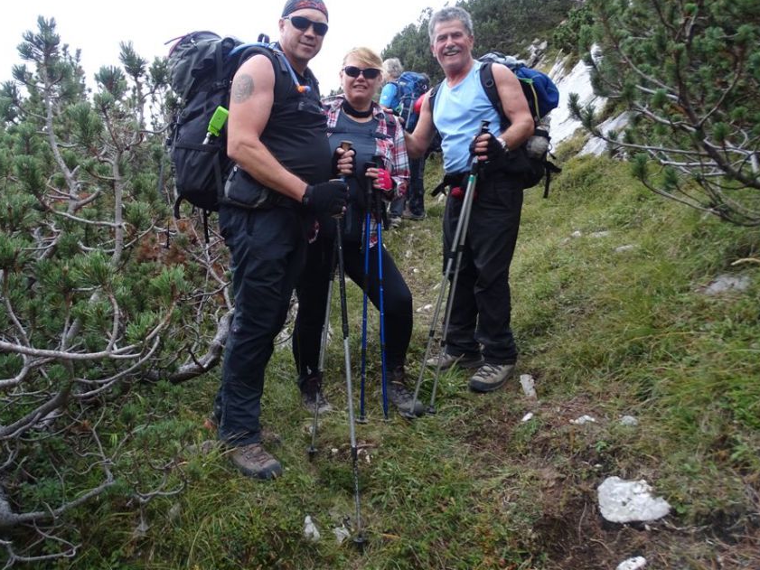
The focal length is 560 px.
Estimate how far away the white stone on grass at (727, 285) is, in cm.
412.5
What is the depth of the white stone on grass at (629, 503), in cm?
295.5
